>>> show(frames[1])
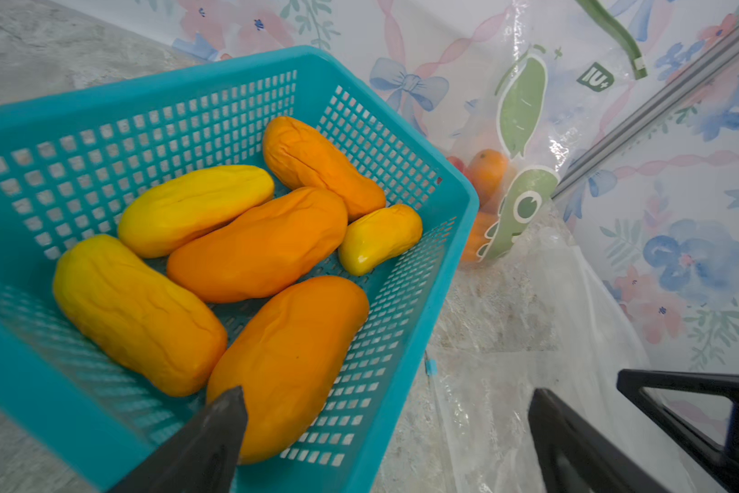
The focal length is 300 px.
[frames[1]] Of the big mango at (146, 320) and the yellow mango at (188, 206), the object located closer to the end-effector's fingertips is the big mango.
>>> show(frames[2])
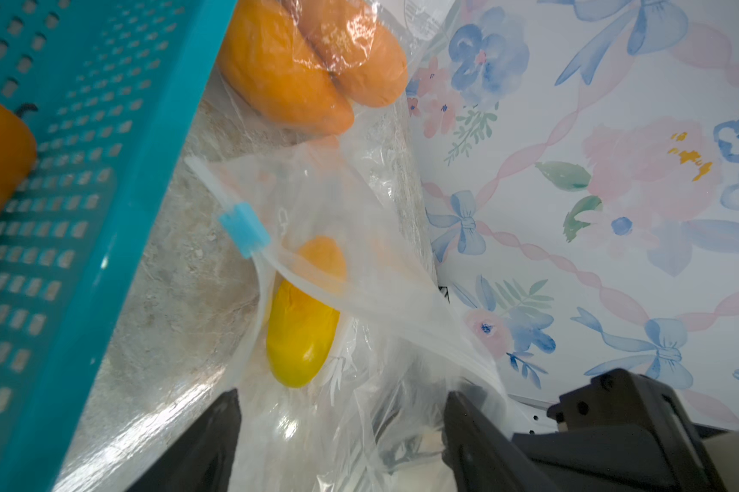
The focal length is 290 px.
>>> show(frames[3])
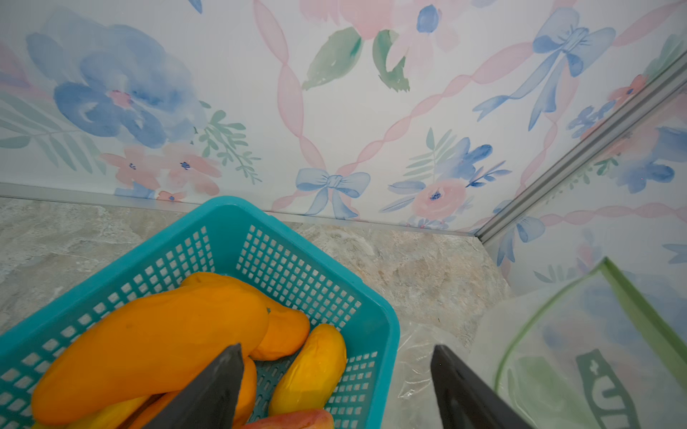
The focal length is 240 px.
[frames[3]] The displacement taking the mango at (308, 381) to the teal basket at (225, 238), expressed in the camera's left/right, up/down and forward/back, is 4 in to the left, 5 in up and 2 in forward.
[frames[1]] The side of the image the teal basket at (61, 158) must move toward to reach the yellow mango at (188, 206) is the right.
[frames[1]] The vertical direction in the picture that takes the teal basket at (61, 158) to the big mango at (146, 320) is down.
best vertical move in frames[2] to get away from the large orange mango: down
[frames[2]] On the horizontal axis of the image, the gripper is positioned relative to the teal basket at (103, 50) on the right.
